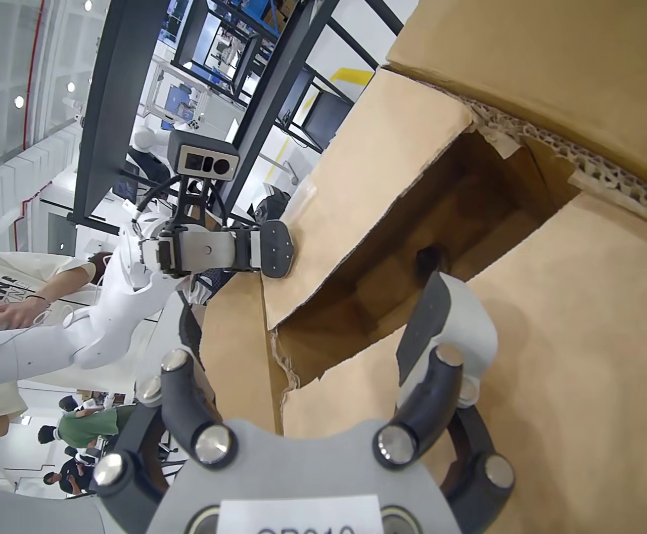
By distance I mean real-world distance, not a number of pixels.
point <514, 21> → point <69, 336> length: 0.68 m
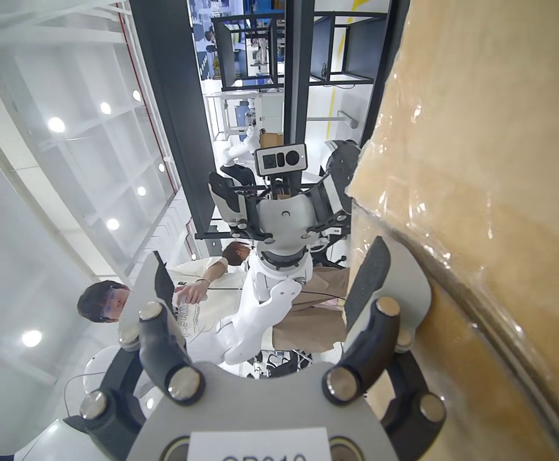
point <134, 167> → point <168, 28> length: 4.53 m
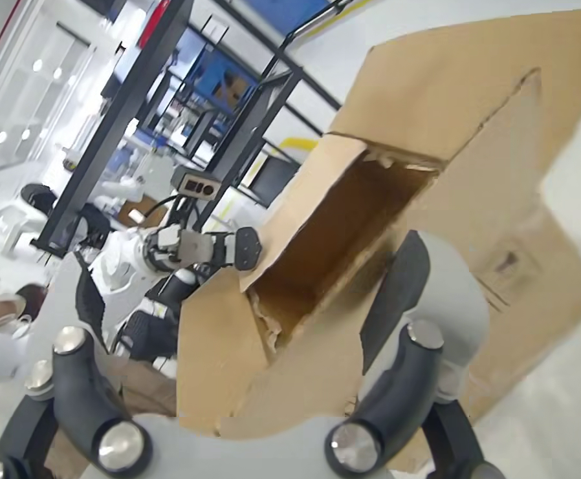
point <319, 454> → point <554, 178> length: 0.41 m
